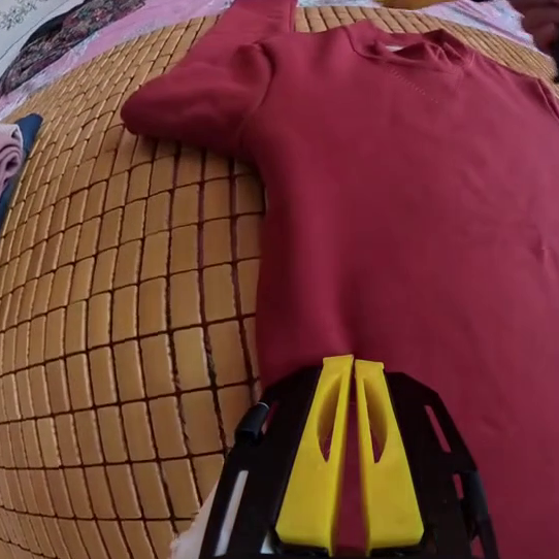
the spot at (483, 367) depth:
5.6 in
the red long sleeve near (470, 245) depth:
6.9 in
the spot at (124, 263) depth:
7.8 in
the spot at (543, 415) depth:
4.8 in
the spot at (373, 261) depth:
6.8 in
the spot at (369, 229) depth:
7.1 in
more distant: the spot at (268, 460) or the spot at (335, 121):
the spot at (335, 121)
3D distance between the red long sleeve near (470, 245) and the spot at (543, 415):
5.1 in
